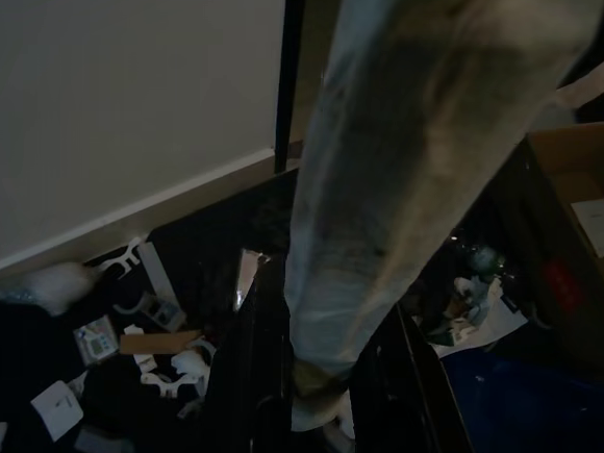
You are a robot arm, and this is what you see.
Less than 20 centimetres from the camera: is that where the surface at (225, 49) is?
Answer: No
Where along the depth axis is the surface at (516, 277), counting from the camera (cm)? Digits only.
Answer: 63.8
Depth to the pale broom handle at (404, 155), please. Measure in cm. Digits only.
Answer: 4.8
